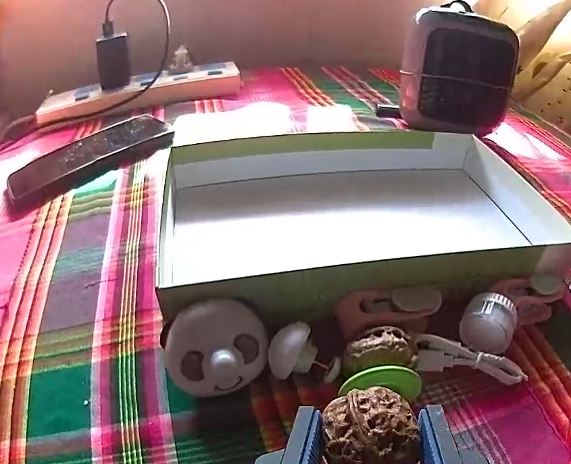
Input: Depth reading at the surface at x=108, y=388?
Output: 0.173 meters.
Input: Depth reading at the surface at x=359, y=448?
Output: 0.095 meters.
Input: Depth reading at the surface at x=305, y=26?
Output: 0.616 meters.
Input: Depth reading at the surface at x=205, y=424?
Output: 0.159 meters.
